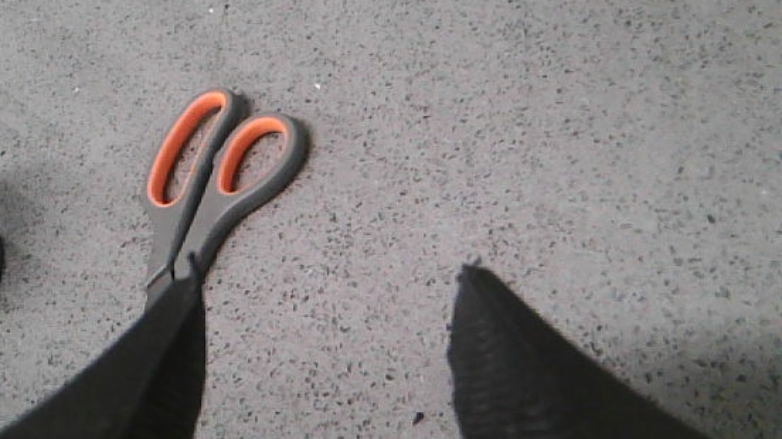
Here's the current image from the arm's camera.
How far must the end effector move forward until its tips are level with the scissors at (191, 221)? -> Looks like 7.2 inches.
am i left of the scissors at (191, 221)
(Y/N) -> N
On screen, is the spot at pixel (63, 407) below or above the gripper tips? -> The spot at pixel (63, 407) appears below the gripper tips in the image.
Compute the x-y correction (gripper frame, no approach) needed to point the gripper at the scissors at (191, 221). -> You'd move 2.5 inches left and 3.0 inches down.
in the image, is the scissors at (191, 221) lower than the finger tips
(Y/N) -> N.
